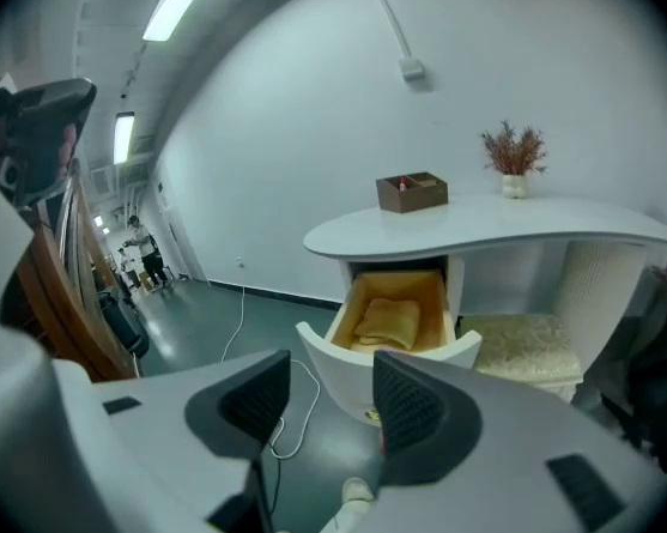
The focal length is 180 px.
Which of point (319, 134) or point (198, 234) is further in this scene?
point (198, 234)

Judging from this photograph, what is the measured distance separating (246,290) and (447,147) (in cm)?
213.5

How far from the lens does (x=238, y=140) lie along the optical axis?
3.506ft

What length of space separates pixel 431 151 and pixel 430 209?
1.138 feet

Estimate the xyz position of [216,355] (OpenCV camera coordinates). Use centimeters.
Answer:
(-87.2, 67.3, 113.0)

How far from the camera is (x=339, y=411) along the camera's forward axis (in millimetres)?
688

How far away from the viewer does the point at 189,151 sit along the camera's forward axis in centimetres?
140.7

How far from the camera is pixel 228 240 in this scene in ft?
5.513

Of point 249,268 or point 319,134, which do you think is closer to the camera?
point 319,134

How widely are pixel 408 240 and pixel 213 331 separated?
176.0cm

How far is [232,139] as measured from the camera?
42.73 inches

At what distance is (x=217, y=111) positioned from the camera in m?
1.028

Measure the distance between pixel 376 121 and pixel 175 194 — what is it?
279.7 cm

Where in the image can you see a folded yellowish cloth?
(389, 314)

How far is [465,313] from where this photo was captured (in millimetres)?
891

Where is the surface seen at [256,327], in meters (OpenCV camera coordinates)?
(-0.619, 0.501, 1.358)

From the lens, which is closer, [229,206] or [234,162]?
[234,162]

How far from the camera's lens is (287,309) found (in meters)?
1.497
